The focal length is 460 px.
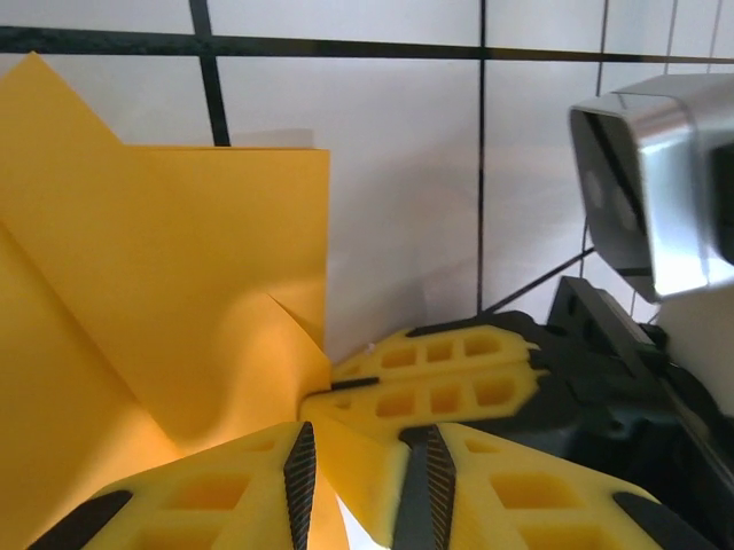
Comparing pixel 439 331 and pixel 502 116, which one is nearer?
pixel 439 331

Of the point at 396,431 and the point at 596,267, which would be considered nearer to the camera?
the point at 396,431

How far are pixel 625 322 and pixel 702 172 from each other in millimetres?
64

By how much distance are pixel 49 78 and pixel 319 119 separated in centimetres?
5.8

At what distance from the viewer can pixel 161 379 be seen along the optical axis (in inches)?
3.92

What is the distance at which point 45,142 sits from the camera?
3.01 inches

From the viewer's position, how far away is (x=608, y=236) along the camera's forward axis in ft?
0.39

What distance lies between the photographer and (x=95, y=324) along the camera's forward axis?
88 millimetres

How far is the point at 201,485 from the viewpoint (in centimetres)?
7.0

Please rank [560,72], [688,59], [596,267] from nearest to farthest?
[560,72]
[596,267]
[688,59]

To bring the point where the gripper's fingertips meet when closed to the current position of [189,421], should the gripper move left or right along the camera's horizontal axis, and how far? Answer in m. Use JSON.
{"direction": "left", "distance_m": 0.043}

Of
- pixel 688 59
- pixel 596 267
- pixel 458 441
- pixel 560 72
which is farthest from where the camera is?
pixel 688 59

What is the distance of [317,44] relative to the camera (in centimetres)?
11.0

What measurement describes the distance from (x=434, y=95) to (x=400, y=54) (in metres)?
0.02

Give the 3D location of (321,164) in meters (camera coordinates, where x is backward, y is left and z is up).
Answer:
(-0.116, 0.011, 0.029)

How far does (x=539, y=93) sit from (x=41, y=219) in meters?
0.18

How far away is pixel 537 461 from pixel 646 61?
272mm

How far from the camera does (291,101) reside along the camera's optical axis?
109 millimetres

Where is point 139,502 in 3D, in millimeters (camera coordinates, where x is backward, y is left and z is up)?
(-61, 31, -30)

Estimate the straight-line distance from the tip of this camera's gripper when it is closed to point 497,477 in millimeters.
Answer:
31

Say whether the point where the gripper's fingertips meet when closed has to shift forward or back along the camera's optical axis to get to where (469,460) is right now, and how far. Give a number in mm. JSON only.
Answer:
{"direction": "back", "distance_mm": 21}

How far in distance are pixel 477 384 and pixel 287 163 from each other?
0.07m

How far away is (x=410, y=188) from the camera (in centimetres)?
14.4

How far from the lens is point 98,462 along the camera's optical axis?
0.310 ft

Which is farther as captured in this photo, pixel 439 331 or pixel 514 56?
pixel 514 56

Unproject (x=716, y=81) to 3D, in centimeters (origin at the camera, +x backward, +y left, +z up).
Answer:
(-8.4, -6.6, 3.7)

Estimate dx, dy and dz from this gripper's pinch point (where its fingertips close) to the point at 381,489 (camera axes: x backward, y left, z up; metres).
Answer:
(-0.011, -0.002, -0.015)
